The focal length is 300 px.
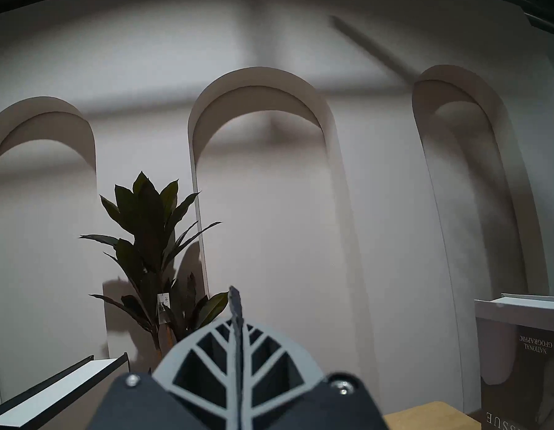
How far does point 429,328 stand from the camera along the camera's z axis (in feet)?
4.97

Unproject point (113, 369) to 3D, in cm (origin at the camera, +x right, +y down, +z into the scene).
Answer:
(-14.7, 14.0, 24.1)

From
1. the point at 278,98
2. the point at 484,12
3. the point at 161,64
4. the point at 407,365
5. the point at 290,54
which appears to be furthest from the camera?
the point at 484,12

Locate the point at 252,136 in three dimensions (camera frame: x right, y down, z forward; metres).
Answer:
(-0.141, -0.469, 1.795)

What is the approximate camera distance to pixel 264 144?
1.80m

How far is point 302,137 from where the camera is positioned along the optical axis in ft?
6.03

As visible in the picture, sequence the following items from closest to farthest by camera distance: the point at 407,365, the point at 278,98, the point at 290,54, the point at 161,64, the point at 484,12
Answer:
the point at 407,365 → the point at 161,64 → the point at 290,54 → the point at 278,98 → the point at 484,12

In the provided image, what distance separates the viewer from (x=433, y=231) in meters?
1.63

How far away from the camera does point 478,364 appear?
1.71 m

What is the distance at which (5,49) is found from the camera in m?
1.47

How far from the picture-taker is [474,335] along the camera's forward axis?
5.728 ft

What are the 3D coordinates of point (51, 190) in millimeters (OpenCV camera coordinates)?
(-1288, -156, 1534)

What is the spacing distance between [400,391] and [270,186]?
4.213 ft

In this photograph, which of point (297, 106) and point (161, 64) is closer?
point (161, 64)

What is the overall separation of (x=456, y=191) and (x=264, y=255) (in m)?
1.31

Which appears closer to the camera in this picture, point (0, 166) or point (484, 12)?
point (0, 166)

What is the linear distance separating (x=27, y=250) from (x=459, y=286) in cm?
255.0

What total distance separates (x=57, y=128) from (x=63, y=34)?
22.86 inches

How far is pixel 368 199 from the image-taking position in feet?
5.28

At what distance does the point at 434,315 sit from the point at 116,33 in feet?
7.75

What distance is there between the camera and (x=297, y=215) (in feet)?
5.69

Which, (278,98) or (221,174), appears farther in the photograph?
(278,98)

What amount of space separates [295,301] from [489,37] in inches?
92.88
